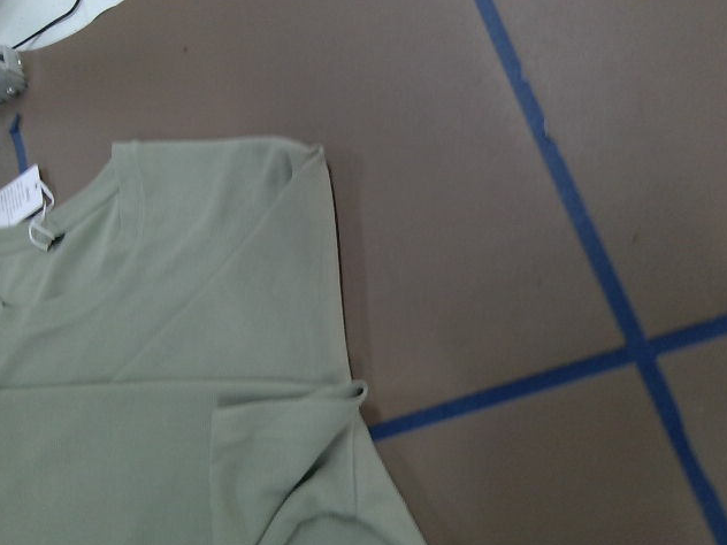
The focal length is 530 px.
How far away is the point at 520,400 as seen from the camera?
0.935 feet

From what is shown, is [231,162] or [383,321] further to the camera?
[231,162]

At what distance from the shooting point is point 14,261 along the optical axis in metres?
0.440

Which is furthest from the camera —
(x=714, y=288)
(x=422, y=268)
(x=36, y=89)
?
(x=36, y=89)

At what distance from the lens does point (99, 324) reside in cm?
39.7

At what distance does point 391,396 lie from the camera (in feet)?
1.013

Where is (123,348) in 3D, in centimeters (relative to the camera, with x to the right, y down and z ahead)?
(-17.3, 5.5, 38.5)

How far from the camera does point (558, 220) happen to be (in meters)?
0.292

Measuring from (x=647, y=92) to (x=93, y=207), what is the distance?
390 mm

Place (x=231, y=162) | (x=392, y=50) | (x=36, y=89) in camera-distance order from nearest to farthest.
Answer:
(x=392, y=50) < (x=231, y=162) < (x=36, y=89)

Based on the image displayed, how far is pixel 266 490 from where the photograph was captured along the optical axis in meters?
0.322

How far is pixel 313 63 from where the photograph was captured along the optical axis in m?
0.365

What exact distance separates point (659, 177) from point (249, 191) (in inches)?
9.86

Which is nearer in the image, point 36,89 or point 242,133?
point 242,133

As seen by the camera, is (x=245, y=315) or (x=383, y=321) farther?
(x=245, y=315)

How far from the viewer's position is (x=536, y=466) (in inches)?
10.91

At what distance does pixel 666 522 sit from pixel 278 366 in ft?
0.727

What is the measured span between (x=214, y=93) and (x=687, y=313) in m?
0.336

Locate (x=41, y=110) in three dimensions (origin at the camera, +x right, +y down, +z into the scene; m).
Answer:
(-0.276, -0.139, 0.456)

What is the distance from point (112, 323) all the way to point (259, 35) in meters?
0.237

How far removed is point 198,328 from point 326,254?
4.22 inches

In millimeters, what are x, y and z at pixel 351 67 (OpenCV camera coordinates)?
(-8, -137, 354)

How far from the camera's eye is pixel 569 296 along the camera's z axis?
284mm
